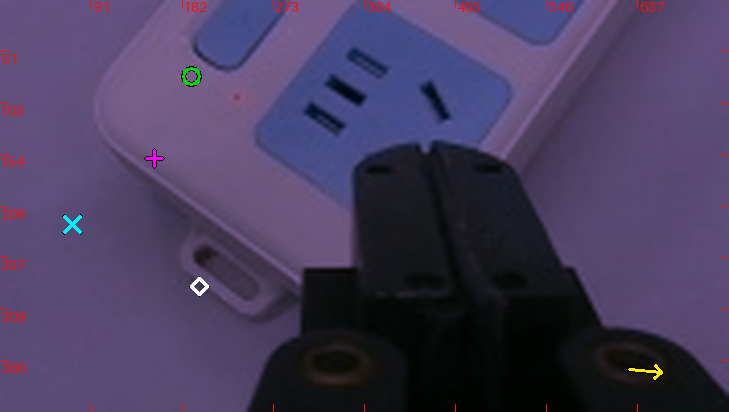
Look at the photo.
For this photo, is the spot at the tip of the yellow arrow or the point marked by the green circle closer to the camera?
spot at the tip of the yellow arrow
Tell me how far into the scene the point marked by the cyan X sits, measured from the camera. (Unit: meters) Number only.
0.188
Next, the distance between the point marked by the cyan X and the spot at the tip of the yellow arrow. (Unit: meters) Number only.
0.144
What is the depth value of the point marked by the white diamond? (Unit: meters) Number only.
0.180
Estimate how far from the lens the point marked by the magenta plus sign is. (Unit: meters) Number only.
0.158
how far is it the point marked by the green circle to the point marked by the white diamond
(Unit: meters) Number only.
0.044
